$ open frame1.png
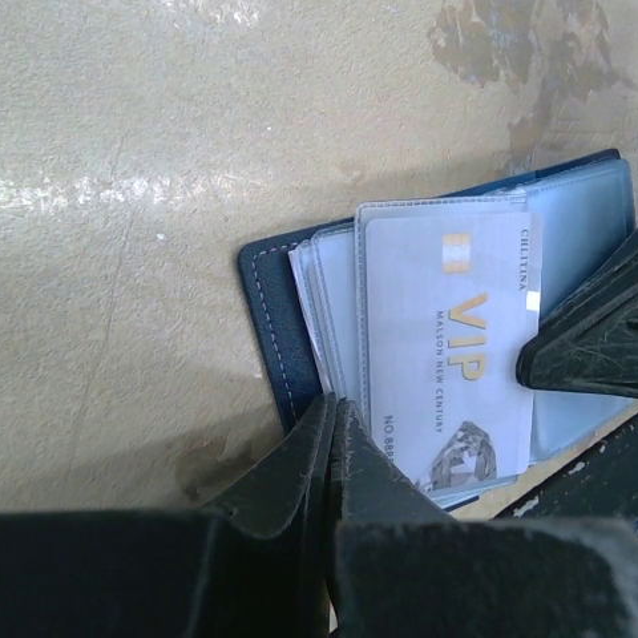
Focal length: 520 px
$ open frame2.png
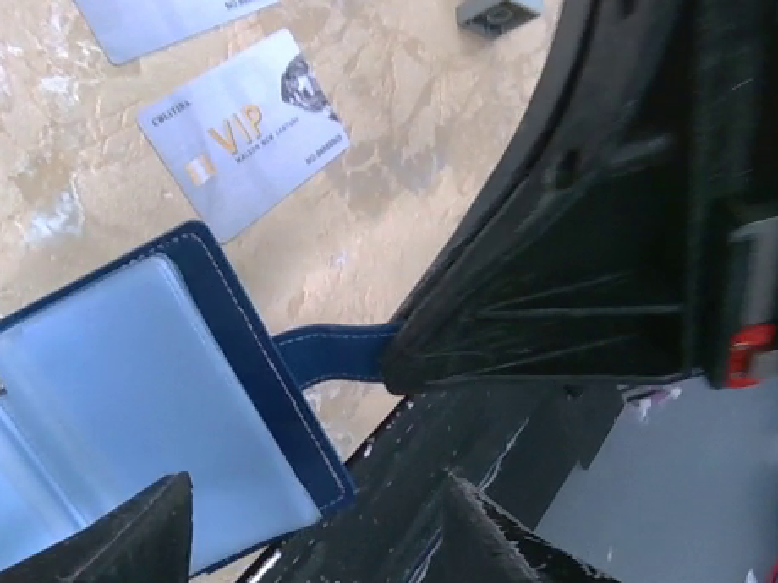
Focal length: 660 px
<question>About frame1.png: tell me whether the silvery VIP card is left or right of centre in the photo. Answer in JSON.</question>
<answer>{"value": "right"}</answer>
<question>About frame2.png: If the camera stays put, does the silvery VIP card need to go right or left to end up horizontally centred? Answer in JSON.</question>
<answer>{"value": "right"}</answer>
